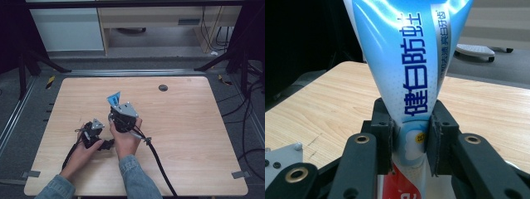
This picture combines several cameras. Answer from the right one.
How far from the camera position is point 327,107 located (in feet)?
1.172

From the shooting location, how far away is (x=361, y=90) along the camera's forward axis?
401 mm

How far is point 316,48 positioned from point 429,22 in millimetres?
1712

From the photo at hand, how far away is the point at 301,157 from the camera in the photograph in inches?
5.17

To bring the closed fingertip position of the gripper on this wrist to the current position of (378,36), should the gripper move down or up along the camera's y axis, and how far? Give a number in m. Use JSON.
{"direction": "up", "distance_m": 0.031}

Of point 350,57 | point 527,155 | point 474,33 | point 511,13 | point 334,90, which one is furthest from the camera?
point 350,57

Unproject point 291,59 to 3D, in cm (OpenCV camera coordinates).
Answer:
(-83.4, -31.8, 138.3)

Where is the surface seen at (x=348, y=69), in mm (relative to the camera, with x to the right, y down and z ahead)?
(-136, -83, 491)

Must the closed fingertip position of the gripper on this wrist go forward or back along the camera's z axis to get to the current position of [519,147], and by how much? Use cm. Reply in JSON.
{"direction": "forward", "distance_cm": 14.9}

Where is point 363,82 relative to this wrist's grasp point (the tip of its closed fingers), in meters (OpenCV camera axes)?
(-0.085, -0.047, 0.318)

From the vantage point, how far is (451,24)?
0.074 m

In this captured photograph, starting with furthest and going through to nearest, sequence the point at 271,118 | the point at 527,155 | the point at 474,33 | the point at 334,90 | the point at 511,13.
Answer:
the point at 474,33 > the point at 511,13 > the point at 334,90 > the point at 271,118 > the point at 527,155

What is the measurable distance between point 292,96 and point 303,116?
0.088 meters

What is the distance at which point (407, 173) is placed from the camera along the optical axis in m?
0.092

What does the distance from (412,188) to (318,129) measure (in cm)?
25.8

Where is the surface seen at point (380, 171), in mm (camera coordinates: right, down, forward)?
(-8, 33, 82)

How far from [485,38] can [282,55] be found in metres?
1.499

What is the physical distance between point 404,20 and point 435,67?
0.074 ft

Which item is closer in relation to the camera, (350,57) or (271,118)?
(271,118)

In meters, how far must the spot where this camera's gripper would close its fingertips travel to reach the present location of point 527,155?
0.231

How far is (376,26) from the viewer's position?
0.230 feet

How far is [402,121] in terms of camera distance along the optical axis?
0.270ft

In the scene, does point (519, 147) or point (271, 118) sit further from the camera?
point (271, 118)

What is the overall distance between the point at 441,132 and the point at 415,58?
0.032 m

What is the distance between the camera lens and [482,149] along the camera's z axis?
0.066 metres

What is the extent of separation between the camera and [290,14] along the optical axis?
48.57 inches
